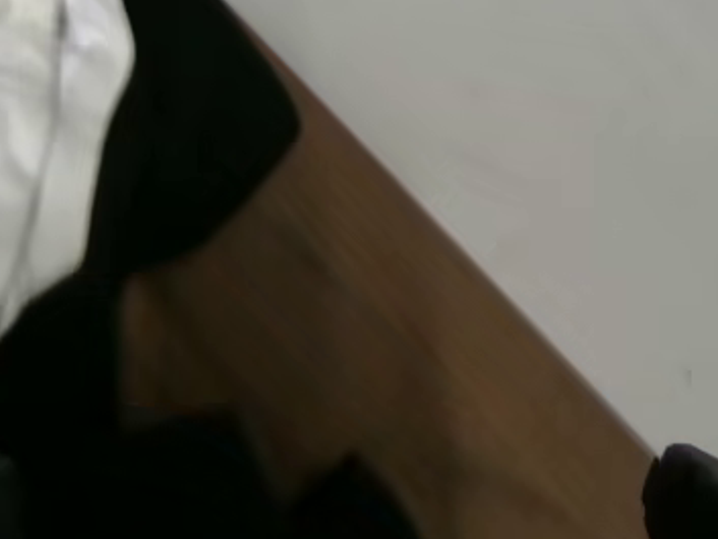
[request] I'd like the distance from the camera to point column 267, row 491.
[reply] 211mm
[request] Which lies at a shorter distance from the camera: point column 692, row 395 or point column 241, row 452?
[reply] Point column 241, row 452
[request] What is the distance between the camera and point column 568, row 332?
[reply] 310mm
[request] Looking at this photo, is point column 468, row 436 or point column 194, row 177 farther from where the picture was taken?
[reply] Point column 468, row 436
[request] Where along the depth axis is point column 525, row 47, counting from the camera?
[reply] 244mm
[request] What distance is there between point column 267, row 491 and point column 525, row 47?
[reply] 181mm
[request] dist point column 692, row 395 to point column 468, row 436?
[reply] 106mm
